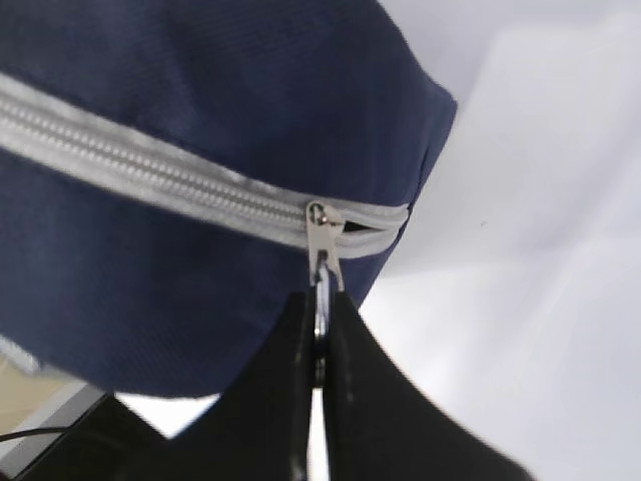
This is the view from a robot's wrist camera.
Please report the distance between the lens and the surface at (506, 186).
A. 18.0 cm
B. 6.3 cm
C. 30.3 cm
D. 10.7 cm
C. 30.3 cm

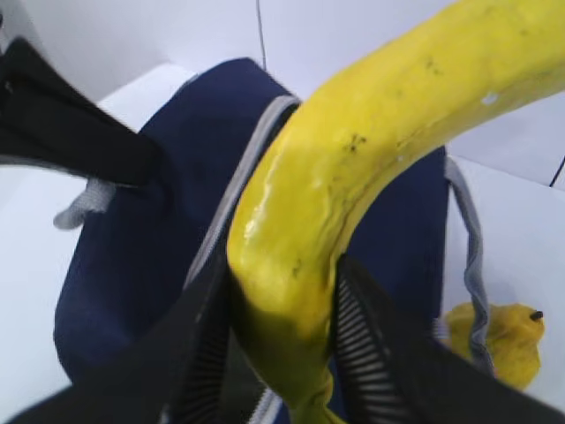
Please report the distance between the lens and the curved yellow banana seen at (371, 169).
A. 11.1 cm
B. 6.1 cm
A. 11.1 cm

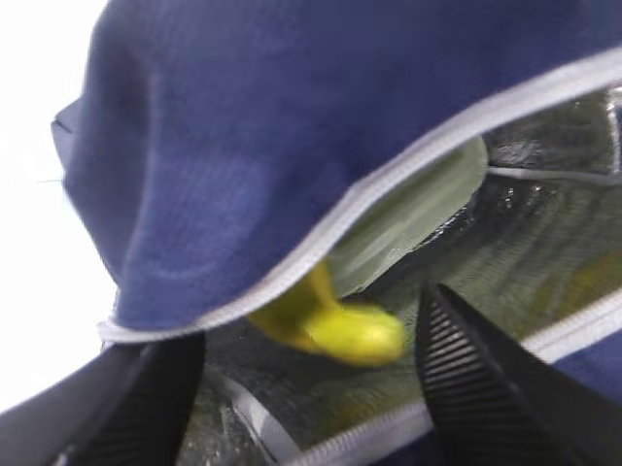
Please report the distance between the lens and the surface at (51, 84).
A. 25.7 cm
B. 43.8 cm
A. 25.7 cm

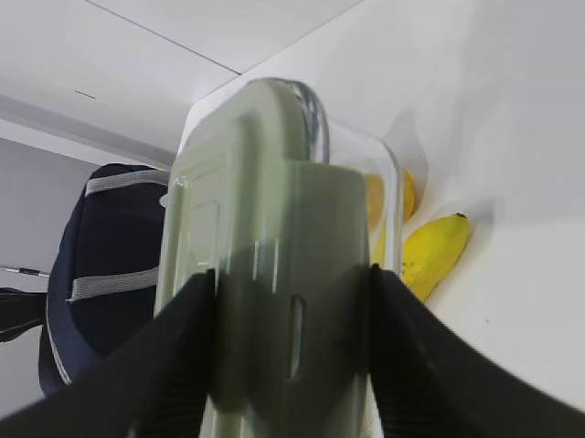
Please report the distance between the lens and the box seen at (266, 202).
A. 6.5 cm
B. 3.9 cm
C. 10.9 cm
C. 10.9 cm

